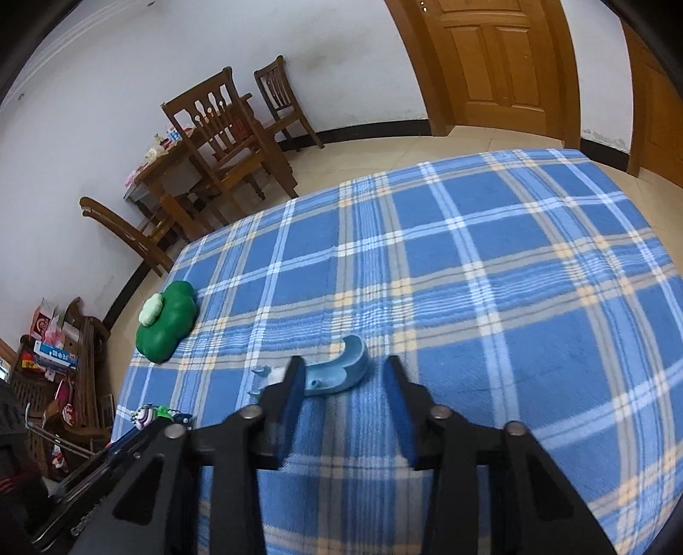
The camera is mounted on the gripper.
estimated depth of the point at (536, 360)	10.0 cm.
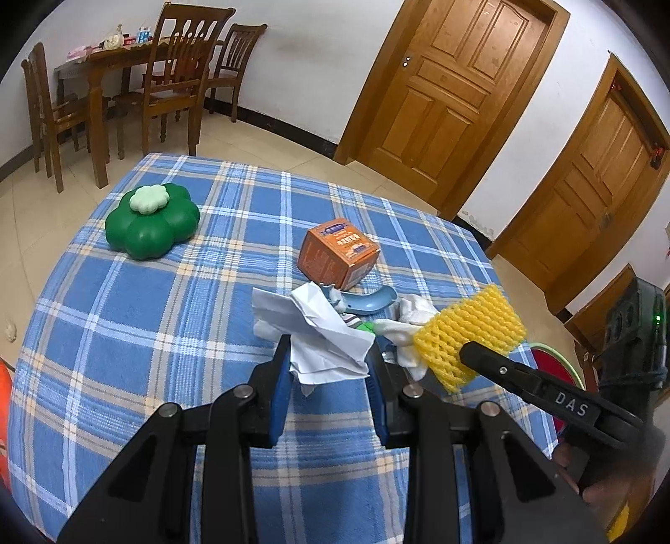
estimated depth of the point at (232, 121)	180.3 cm.
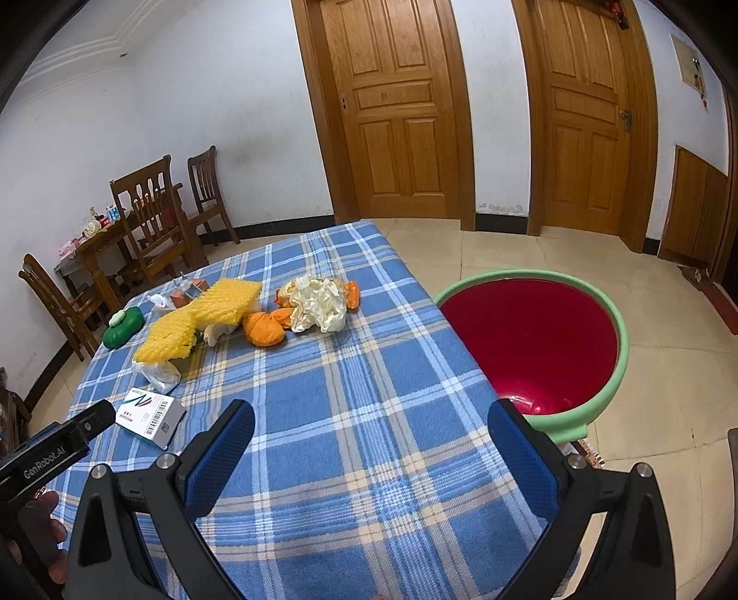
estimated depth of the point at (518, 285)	36.1 cm.
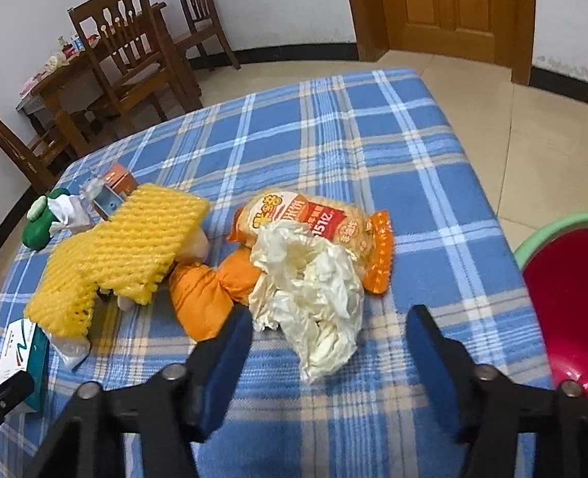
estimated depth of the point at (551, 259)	19.0 cm.
